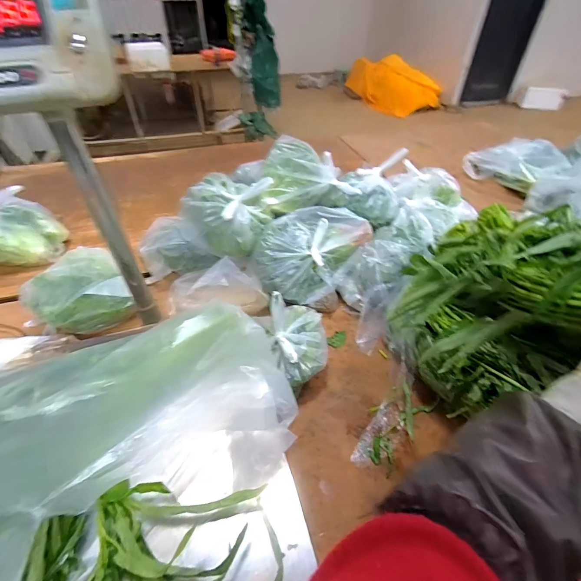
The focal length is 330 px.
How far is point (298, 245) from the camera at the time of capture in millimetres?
845

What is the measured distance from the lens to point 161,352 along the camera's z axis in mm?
493

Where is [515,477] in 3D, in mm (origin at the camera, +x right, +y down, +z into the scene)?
(171, 142, 250)

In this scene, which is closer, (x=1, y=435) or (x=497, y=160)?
(x=1, y=435)

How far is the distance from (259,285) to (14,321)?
2.052ft

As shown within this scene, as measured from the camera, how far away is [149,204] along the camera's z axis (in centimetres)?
120.8

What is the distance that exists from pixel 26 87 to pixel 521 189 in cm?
145.6

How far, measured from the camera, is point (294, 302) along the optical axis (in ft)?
2.676

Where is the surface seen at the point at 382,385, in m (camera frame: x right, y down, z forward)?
(0.198, 0.205, 0.706)

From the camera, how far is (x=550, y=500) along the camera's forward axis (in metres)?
0.241

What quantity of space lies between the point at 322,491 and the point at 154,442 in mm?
336

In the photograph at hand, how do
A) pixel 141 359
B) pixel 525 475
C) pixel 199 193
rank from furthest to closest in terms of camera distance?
pixel 199 193
pixel 141 359
pixel 525 475

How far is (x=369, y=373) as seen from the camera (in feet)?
2.391

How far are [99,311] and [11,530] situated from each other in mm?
538

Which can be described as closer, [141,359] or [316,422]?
[141,359]

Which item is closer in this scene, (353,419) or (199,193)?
(353,419)

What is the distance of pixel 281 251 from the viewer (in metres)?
0.845

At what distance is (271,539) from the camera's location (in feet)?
1.319

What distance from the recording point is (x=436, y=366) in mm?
610

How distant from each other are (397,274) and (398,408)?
301 millimetres

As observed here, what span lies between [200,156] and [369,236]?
1004 millimetres

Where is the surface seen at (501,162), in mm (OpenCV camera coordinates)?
(829, -502, 1289)

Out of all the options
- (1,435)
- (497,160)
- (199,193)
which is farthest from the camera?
(497,160)
